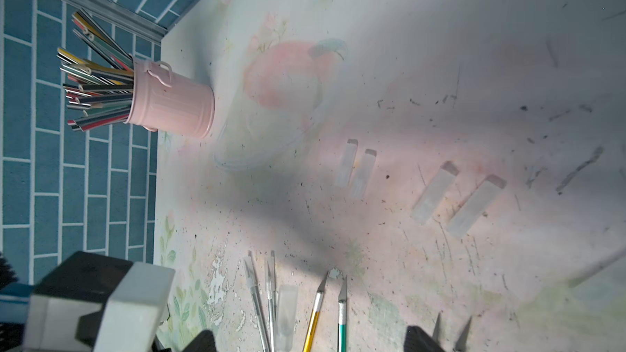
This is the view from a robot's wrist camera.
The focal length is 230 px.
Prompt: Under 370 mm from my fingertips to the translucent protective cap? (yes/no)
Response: Yes

